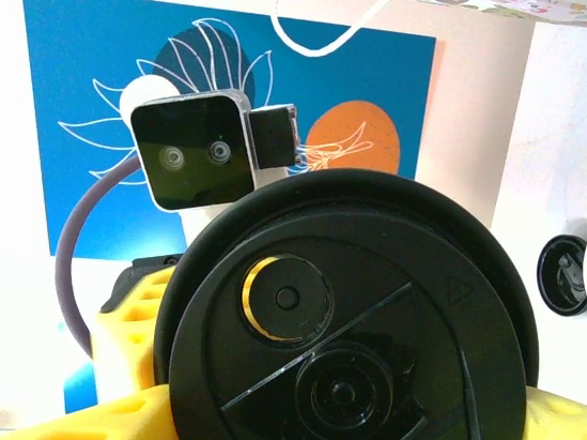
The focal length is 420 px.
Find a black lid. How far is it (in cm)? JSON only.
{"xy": [561, 257], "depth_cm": 48.0}
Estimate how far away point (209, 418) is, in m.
0.084
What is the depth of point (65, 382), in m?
0.789
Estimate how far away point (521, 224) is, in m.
0.604
